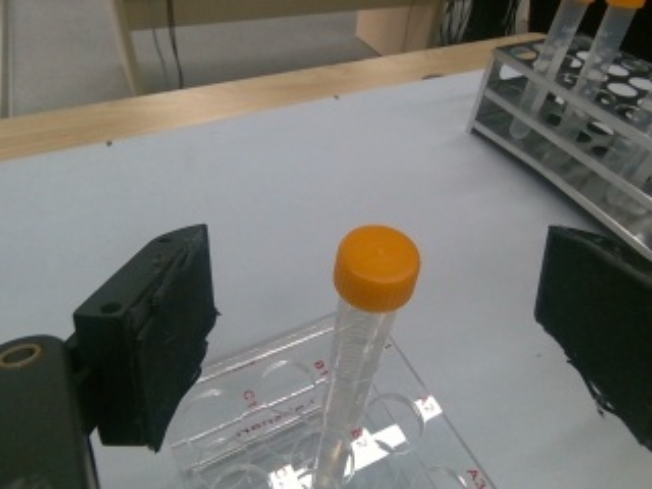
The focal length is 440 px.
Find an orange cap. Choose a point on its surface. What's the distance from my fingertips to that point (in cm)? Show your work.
Where the fingertips would meet: pixel (370, 269), depth ≈ 11.2 cm
Orange cap: pixel (375, 269), depth ≈ 10.5 cm
Forward = object depth - fingertip depth = 10.5 - 11.2 = -0.7 cm
Right of the fingertips ≈ 0.1 cm
Down from the fingertips ≈ 0.0 cm
Total distance = sqrt(forward^2 + right^2 + down^2) = sqrt((-0.7)^2 + 0.1^2 + 0.0^2) = 0.7 cm
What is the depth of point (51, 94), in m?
1.72
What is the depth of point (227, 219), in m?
0.29
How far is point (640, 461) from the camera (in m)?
0.20
